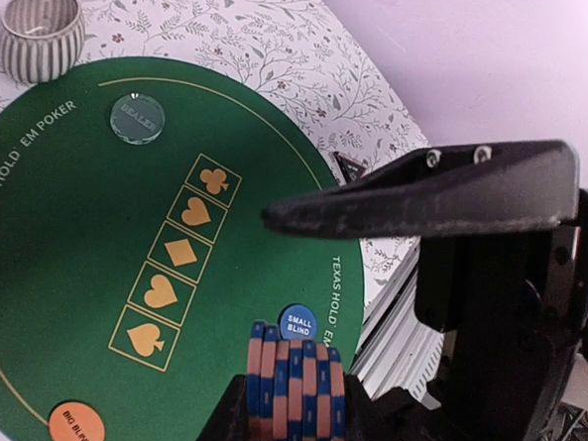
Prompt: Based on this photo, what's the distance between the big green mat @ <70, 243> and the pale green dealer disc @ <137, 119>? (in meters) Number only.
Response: 0.147

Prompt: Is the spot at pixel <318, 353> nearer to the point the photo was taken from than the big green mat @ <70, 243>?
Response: Yes

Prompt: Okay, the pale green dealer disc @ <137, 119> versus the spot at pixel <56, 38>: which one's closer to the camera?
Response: spot at pixel <56, 38>

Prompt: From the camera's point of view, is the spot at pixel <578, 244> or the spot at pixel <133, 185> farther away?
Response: spot at pixel <133, 185>

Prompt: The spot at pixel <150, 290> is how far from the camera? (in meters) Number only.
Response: 0.286

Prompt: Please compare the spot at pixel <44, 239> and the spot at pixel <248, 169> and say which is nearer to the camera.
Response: spot at pixel <44, 239>

